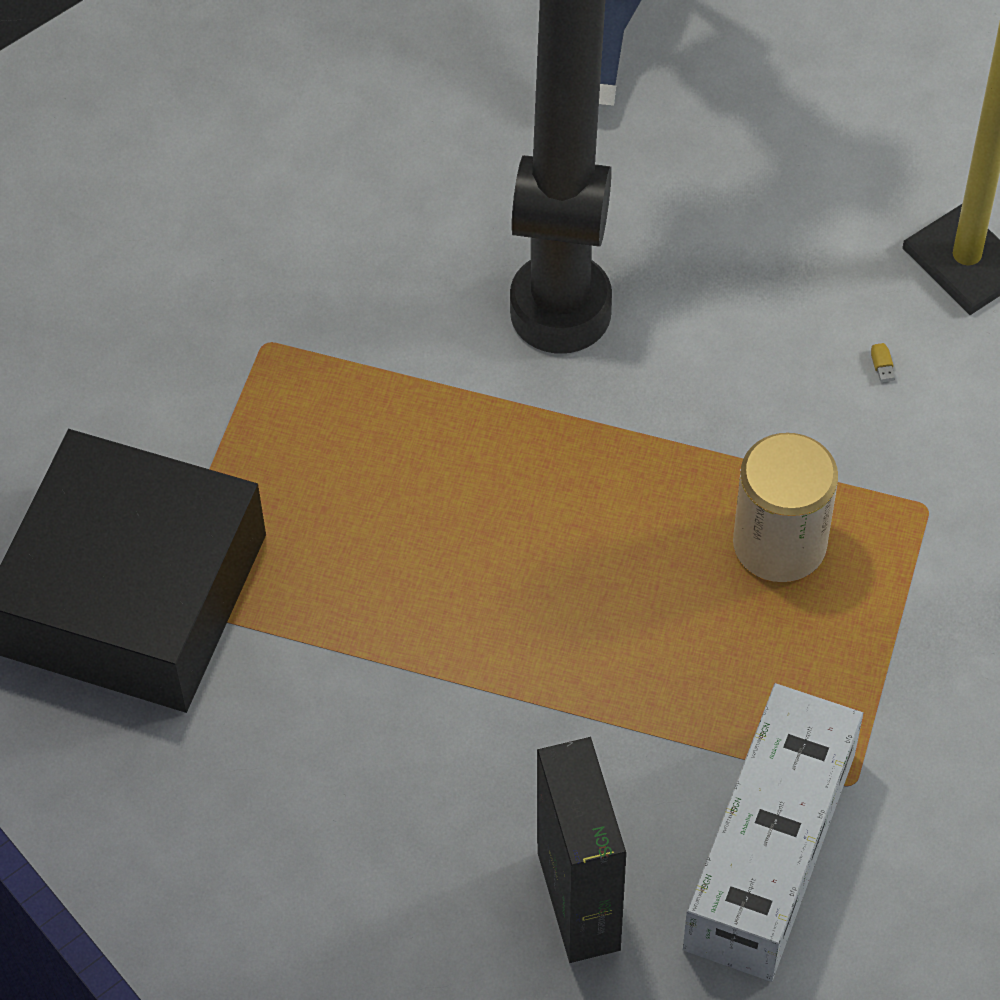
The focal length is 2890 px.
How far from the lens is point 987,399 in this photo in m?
2.36

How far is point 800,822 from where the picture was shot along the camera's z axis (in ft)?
6.83

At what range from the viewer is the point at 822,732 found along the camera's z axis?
2121 millimetres

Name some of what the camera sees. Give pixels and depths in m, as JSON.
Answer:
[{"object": "plug", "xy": [882, 362], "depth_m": 2.365}, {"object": "can", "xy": [784, 507], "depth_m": 2.177}]

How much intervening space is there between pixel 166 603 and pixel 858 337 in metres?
0.62

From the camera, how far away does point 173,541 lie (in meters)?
2.20

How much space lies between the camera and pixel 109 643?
2.16 meters

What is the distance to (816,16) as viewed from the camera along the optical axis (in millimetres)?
2571

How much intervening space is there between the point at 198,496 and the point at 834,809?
21.23 inches

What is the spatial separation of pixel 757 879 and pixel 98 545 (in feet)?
1.84

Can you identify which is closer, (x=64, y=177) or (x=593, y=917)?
(x=593, y=917)

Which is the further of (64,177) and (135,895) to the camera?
(64,177)

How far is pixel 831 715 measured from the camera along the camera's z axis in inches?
83.77

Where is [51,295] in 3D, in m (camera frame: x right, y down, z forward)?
(-0.376, -0.171, 2.424)

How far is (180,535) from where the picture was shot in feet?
7.24

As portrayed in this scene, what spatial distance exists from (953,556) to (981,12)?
0.56 metres

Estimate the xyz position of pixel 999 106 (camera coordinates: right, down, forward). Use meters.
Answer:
(0.385, -0.304, 2.232)

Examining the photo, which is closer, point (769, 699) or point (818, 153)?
point (769, 699)
